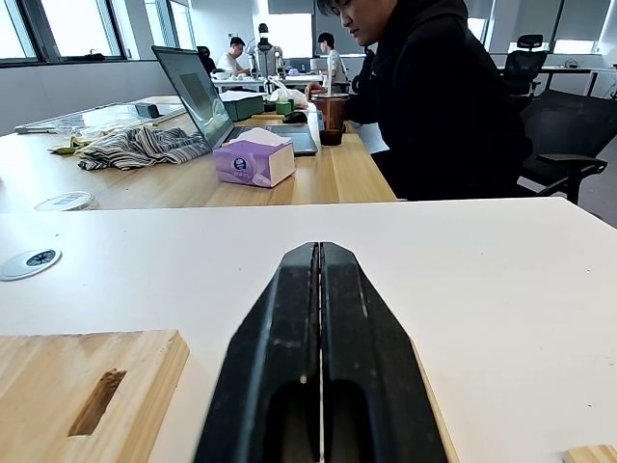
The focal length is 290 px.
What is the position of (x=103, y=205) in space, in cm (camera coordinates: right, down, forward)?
(-34.7, -5.4, 47.8)

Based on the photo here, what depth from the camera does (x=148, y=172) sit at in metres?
0.622

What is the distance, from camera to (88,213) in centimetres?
40.8

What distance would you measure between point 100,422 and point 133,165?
0.627 metres

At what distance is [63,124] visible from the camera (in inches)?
40.14

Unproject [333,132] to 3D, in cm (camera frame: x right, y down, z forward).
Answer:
(4.8, -30.6, 84.0)

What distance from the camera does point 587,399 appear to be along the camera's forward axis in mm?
179

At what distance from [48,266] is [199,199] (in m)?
0.227

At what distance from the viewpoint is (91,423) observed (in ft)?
0.505

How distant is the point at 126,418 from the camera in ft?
0.514

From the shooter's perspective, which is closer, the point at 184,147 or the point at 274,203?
the point at 274,203

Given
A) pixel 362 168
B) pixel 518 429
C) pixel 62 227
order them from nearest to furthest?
pixel 518 429 < pixel 62 227 < pixel 362 168

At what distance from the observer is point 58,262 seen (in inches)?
12.24

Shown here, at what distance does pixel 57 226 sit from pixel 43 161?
1.570 feet

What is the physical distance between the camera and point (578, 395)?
18.2 centimetres

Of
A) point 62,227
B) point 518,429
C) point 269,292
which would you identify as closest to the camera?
point 269,292

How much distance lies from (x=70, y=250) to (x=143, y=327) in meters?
0.183

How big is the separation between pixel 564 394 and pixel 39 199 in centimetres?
73.1

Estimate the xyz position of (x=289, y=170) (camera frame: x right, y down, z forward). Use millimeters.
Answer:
(-53, -138, 583)

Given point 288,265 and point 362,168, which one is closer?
point 288,265

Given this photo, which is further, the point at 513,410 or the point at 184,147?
the point at 184,147

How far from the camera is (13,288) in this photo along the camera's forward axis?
0.278 m

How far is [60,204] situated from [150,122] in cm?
70.0
